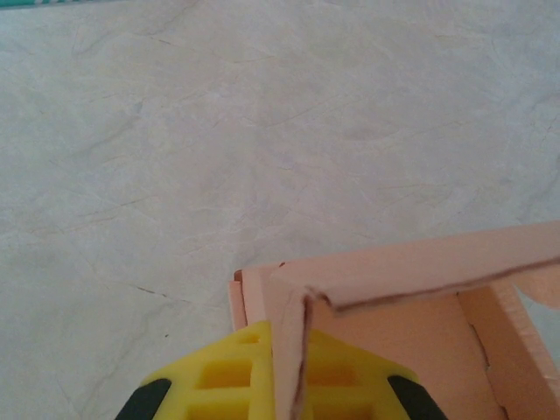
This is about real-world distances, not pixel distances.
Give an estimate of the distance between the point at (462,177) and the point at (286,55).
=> Just about 0.177m.
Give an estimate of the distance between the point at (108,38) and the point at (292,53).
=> Just about 0.152m.
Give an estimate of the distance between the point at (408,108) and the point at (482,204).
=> Just about 0.098m.
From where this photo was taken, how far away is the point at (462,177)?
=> Roughly 0.267m.
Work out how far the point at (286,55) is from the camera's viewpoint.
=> Looks like 0.296m.
